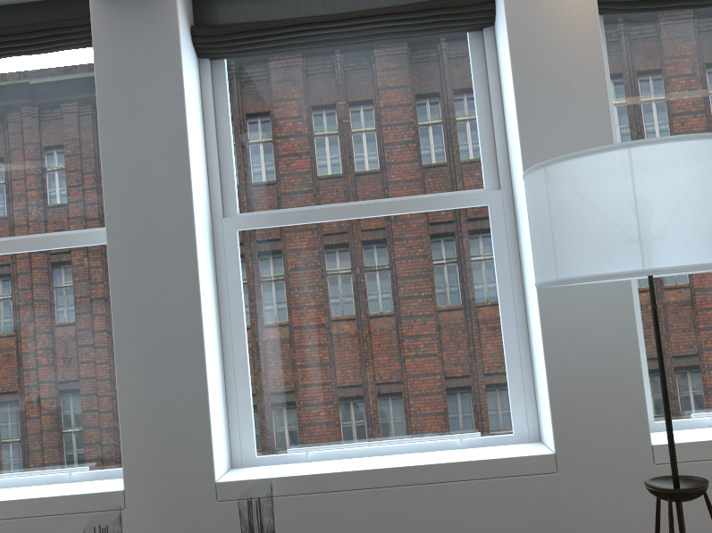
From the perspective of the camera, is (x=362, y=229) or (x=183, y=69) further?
(x=362, y=229)

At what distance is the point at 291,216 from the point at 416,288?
68 centimetres

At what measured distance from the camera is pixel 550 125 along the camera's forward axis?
11.1 ft

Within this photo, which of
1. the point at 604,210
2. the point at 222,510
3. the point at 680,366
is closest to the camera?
the point at 604,210

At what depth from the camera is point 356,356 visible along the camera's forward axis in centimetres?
371

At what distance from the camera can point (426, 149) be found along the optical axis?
3.79 meters

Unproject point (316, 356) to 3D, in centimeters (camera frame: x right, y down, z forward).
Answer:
(-18, 42, 372)

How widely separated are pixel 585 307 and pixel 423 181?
3.17ft

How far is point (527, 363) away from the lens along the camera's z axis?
367 cm

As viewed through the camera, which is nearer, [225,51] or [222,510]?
[222,510]

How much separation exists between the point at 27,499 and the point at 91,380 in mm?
600

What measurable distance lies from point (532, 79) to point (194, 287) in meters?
1.72

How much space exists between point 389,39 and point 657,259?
2.07m

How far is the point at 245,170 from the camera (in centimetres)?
383

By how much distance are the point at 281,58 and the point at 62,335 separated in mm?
1702

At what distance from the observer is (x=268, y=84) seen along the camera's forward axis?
384 cm

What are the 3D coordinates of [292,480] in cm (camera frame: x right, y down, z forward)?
(-27, 91, 336)

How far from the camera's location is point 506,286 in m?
3.69

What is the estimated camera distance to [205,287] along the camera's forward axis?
3.53 m

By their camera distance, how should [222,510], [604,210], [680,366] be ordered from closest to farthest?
[604,210], [222,510], [680,366]

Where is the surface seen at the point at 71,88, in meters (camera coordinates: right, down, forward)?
(-1.41, -0.88, 3.89)

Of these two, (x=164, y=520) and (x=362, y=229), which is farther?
(x=362, y=229)

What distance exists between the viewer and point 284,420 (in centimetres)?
371
